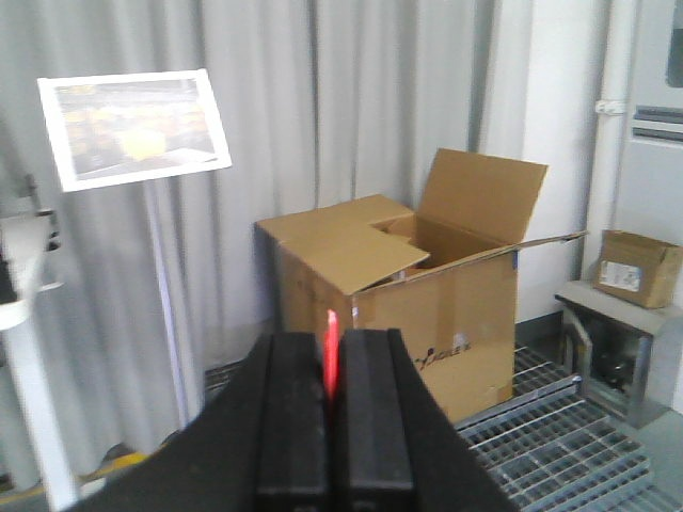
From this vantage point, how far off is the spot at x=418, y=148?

1.716 meters

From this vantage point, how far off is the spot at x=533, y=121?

1.802 meters

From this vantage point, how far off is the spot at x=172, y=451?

0.070 meters

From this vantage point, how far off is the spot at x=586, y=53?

1.769 meters

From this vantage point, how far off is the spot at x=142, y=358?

1.533 meters

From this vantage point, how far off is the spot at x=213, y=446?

0.072 meters

